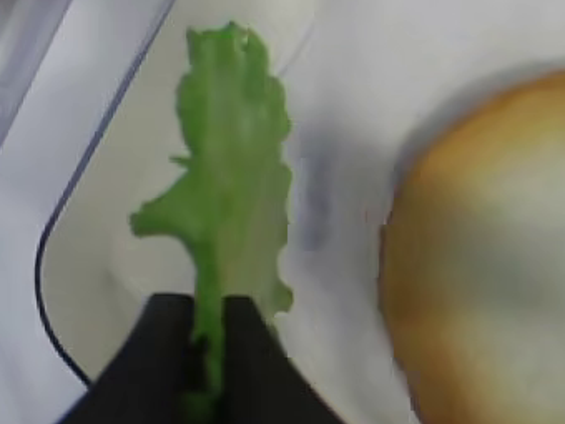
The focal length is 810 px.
In camera coordinates, pixel (496, 374) has a depth of 18.9 cm.
Between pixel (37, 408) and pixel (291, 29), the lens is nearest to pixel (291, 29).
Pixel (459, 290) and pixel (351, 105) sit about 5.6 cm from each other.
Pixel (107, 266) appears at a camera distance of 25.1 cm.
The photo places pixel (459, 290) at a depth of 19.1 cm.
Along the camera's viewing axis, pixel (351, 105) is 21.4 cm out.
From the lens, pixel (118, 356) is about 9.7 cm away.
Going straight from pixel (118, 356) to pixel (107, 266) covers 15.8 cm.
